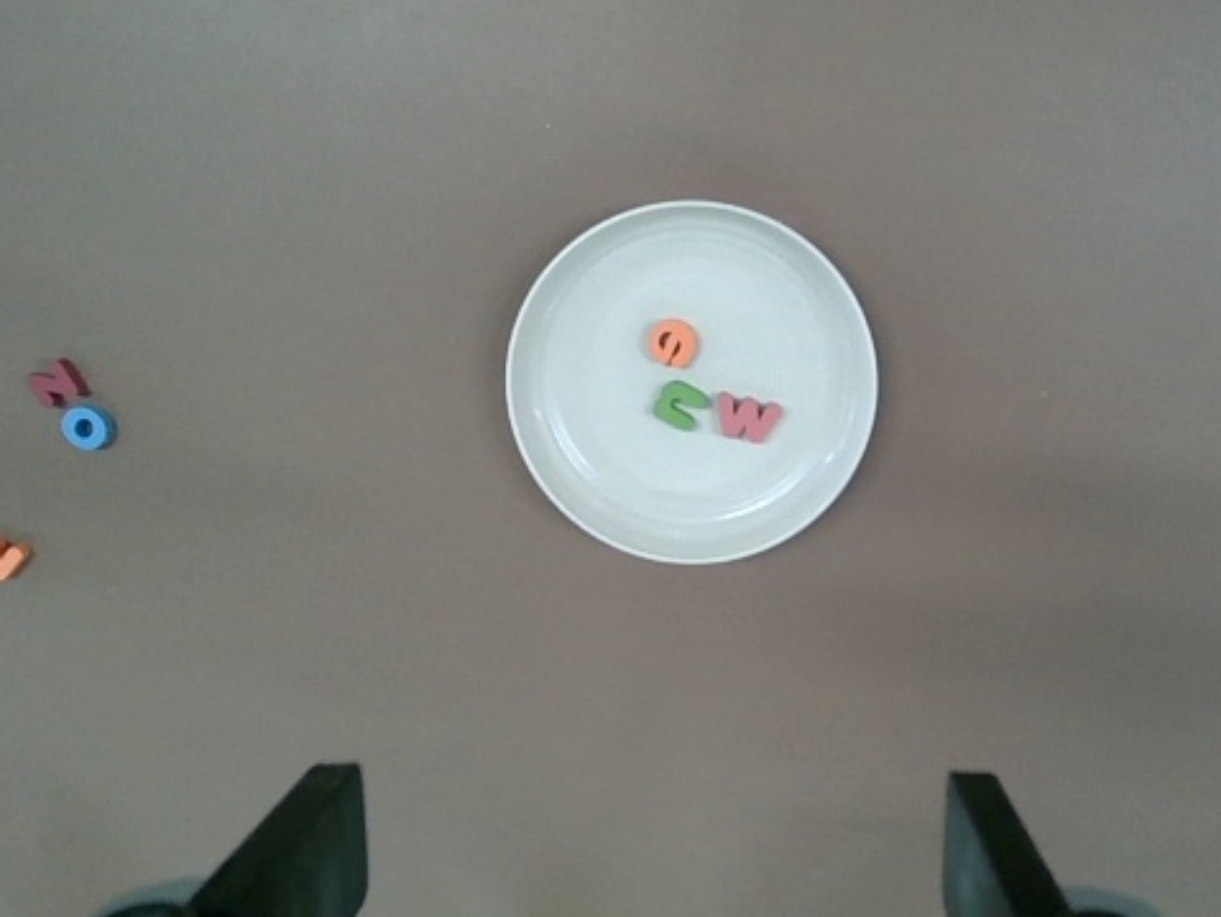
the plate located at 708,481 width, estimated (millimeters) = 199
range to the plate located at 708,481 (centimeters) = 56
